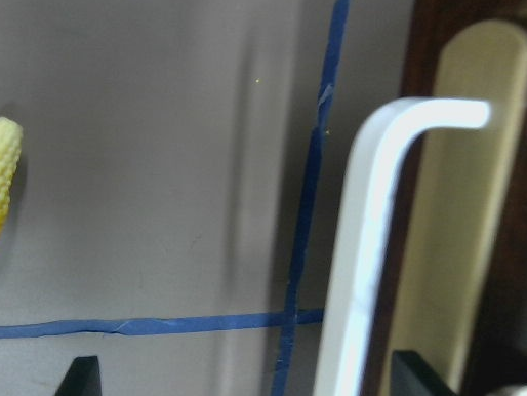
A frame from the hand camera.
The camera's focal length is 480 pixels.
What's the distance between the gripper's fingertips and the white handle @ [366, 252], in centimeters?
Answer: 5.9 centimeters
